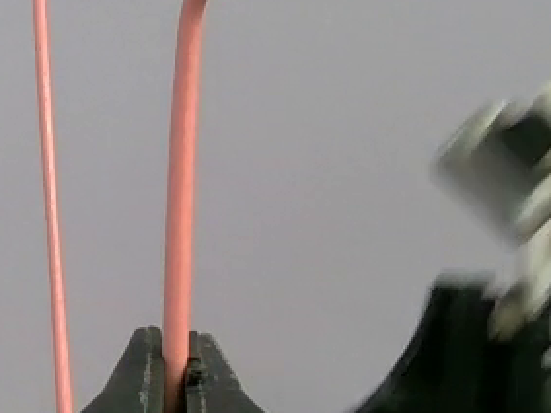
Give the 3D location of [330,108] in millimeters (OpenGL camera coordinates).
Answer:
(40, 74, -592)

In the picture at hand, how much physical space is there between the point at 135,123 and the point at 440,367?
1.256 ft

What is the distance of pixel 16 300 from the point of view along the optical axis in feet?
1.90

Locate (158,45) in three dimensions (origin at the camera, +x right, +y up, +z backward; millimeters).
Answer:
(-87, 119, -565)

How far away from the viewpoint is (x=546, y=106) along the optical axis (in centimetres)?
24.3

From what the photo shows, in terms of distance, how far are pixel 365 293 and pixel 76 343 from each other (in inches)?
8.93

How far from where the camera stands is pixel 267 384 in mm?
581

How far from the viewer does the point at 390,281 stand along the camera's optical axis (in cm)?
58.7

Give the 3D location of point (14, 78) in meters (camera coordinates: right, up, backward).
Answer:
(-0.200, 0.098, -0.572)

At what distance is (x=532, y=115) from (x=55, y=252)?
41.2cm

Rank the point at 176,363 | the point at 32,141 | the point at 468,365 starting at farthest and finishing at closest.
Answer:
the point at 32,141 → the point at 468,365 → the point at 176,363

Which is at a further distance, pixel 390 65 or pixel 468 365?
pixel 390 65

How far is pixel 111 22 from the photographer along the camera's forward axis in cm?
57.0

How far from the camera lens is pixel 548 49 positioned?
591mm

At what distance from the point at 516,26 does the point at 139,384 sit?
0.54m

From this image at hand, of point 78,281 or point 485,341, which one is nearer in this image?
point 485,341

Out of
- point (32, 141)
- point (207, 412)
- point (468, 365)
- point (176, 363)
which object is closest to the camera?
point (207, 412)

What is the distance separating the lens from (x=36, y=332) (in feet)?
1.90

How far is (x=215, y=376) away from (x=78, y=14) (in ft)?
1.65

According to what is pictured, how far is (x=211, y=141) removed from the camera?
58.9 centimetres

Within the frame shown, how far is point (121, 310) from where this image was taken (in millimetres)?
573

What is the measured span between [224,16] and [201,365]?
1.651 feet

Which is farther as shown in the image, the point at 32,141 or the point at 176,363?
the point at 32,141
